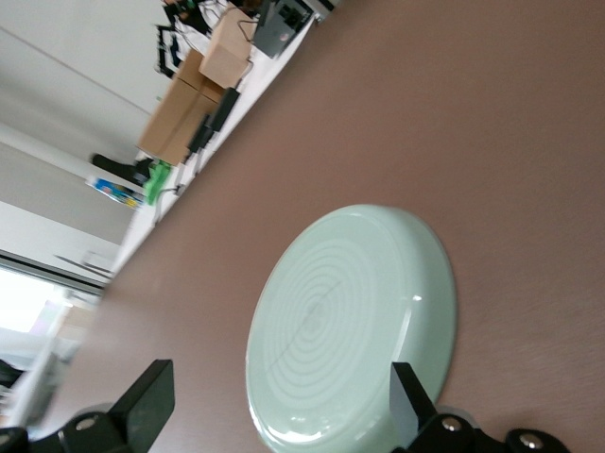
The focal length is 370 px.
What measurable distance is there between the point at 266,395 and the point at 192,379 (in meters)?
0.187

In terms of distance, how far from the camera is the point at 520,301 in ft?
0.525

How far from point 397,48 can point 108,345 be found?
825 millimetres

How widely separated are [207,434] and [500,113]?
13.31 inches

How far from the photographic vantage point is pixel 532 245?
0.546ft

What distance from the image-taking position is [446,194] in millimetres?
220

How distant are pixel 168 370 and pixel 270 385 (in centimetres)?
11.4

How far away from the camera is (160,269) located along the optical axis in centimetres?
72.3

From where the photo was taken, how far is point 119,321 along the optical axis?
2.712ft

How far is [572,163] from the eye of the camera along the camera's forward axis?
0.168 m

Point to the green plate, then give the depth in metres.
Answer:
(350, 321), 0.210 metres

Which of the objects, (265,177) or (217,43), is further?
(217,43)

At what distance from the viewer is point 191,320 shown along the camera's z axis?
47.2 centimetres

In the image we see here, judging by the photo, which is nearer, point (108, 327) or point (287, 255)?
point (287, 255)

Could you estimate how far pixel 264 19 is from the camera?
28.05 inches

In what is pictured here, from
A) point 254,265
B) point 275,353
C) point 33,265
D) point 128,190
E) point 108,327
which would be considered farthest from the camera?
point 128,190

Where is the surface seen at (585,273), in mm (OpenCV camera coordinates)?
(112, 17, 145)

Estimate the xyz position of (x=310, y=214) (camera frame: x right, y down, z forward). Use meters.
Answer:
(0.005, -0.015, 0.342)
